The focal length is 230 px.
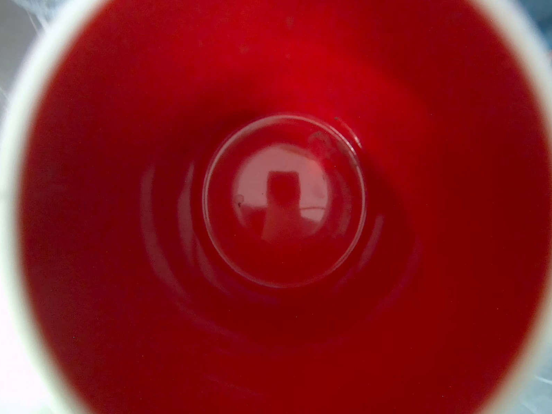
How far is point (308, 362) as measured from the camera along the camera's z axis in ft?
0.224

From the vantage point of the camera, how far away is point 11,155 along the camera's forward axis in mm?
33

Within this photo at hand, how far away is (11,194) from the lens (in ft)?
0.112

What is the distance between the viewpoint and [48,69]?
0.109 ft

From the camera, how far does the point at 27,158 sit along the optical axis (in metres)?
0.034

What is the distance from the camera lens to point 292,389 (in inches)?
2.60

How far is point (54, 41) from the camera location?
0.110 feet

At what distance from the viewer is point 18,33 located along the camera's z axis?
6.98 inches
